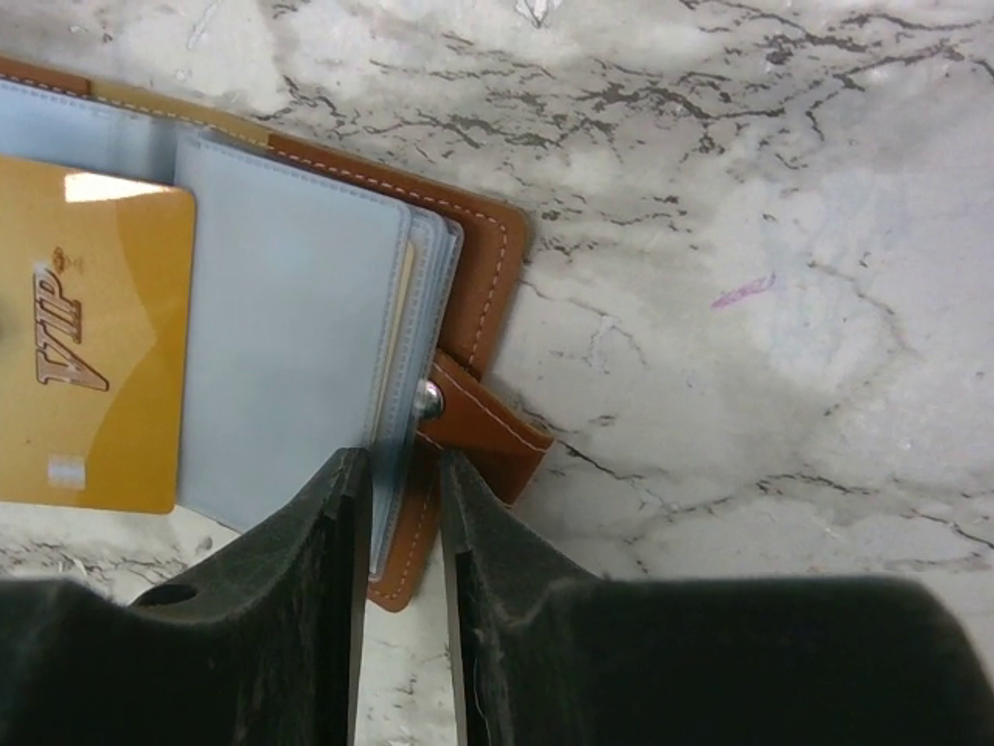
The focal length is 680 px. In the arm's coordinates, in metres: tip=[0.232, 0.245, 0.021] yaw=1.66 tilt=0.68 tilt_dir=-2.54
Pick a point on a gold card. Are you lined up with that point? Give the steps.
Gold card: at (59, 241)
Where the gripper would land if it went straight down: (405, 461)
Gap right in the image ≈ -0.069 m
Gap up in the image ≈ 0.048 m
Image right, in the arm's axes = (cos(yaw), sin(yaw)) = (cos(1.66), sin(1.66)) = (-0.089, 0.996)
Image up, in the arm's axes = (-sin(yaw), cos(yaw)) = (-0.996, -0.089)
Move = gap right · image right + gap up · image up = -0.069 · (-0.089, 0.996) + 0.048 · (-0.996, -0.089) = (-0.042, -0.073) m
Target = tip + move = (0.232, 0.245) + (-0.042, -0.073) = (0.190, 0.172) m
Length of the move = √((-0.042)² + (-0.073)²) = 0.084 m
Lined up (within 0.02 m)? 0.084 ≥ 0.02, so no
